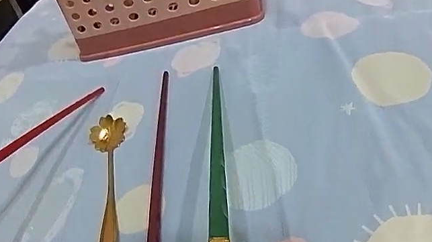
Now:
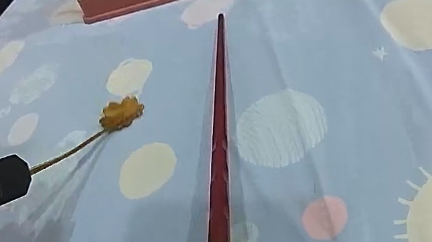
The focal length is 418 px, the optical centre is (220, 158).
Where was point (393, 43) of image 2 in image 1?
[361, 98]
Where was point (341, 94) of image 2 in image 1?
[311, 146]
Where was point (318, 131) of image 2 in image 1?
[288, 179]
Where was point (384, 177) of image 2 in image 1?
[343, 222]
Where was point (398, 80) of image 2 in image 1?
[362, 133]
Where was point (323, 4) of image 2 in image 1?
[301, 57]
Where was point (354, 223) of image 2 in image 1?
out of view
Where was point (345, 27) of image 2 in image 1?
[319, 81]
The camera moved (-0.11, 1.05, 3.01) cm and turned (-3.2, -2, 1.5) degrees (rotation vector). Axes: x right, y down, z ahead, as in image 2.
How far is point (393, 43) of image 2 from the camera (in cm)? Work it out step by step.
Same point in image 1: (361, 98)
Lens distortion: too large to triangulate
Depth ≈ 21.2 cm
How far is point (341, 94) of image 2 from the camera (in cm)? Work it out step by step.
Same point in image 1: (311, 146)
Lens distortion: too large to triangulate
Depth ≈ 20.2 cm
